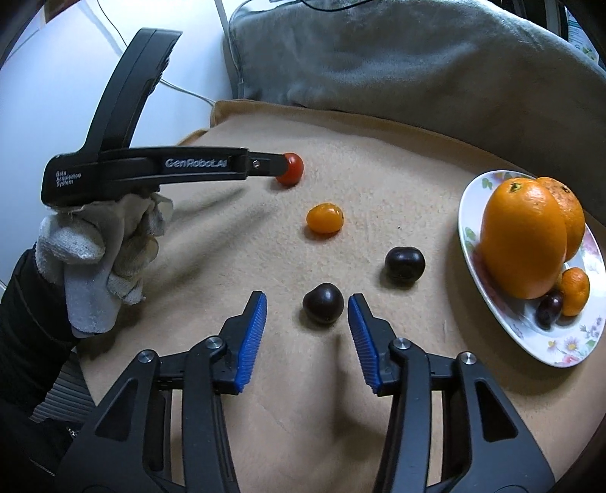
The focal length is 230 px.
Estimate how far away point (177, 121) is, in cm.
33.0
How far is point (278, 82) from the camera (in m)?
0.320
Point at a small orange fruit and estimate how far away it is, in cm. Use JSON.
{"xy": [324, 217], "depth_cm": 17.3}
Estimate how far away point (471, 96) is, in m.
0.150
